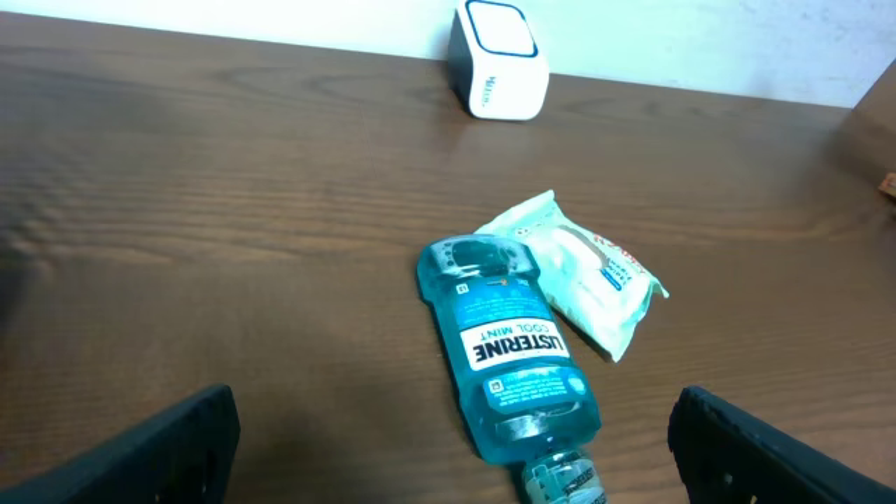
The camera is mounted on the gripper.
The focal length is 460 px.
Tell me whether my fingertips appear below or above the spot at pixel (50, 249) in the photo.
The fingertips appear below the spot at pixel (50, 249) in the photo.

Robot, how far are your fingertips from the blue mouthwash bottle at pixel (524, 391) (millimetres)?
Looks like 129 millimetres.

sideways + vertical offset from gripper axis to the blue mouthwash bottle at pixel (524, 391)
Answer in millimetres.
Move the gripper 35 millimetres to the right and 81 millimetres down.

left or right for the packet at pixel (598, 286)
Right, judging by the image.

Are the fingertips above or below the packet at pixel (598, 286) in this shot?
The fingertips appear below the packet at pixel (598, 286) in the shot.

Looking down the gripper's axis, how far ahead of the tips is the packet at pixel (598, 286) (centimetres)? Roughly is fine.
18 centimetres along the approach axis.

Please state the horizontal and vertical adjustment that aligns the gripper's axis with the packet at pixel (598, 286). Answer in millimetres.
Aligning the claw with the packet at pixel (598, 286) in the gripper's frame takes 93 millimetres to the right and 73 millimetres down.

